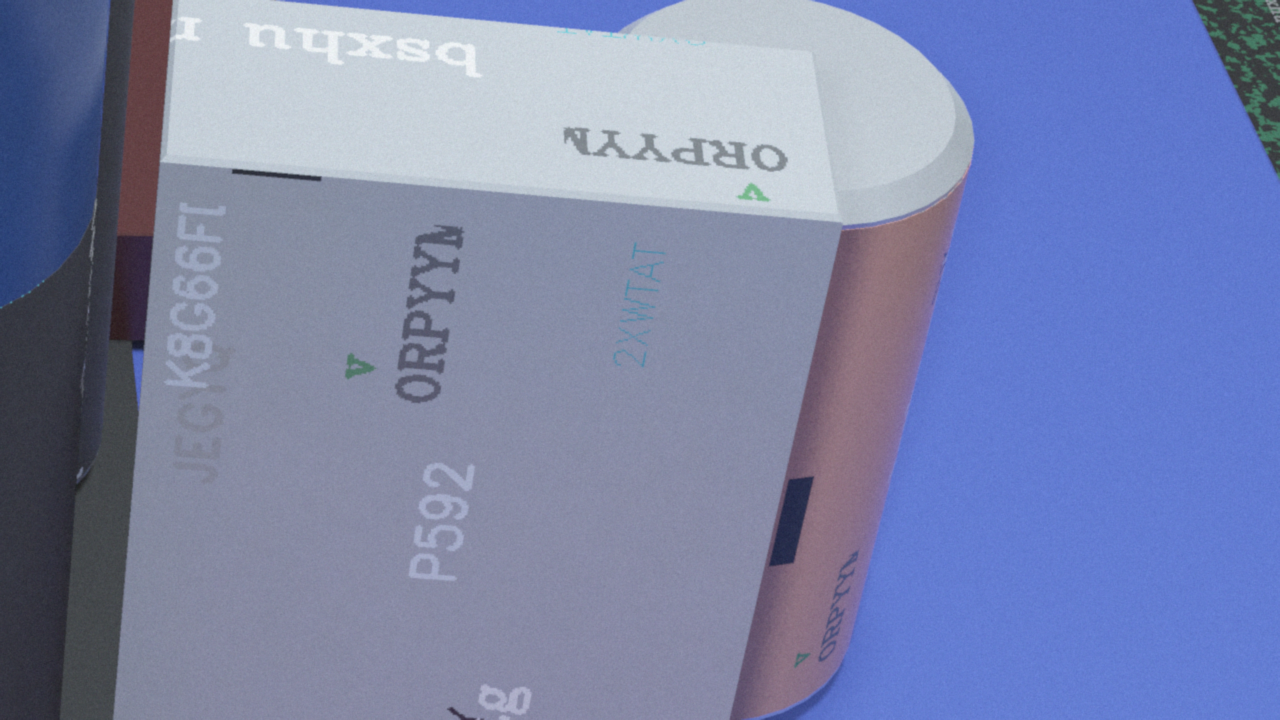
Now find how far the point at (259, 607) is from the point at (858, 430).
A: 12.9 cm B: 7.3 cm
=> A
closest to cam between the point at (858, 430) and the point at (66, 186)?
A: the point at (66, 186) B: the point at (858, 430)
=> A
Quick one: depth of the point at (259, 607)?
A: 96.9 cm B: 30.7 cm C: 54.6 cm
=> C
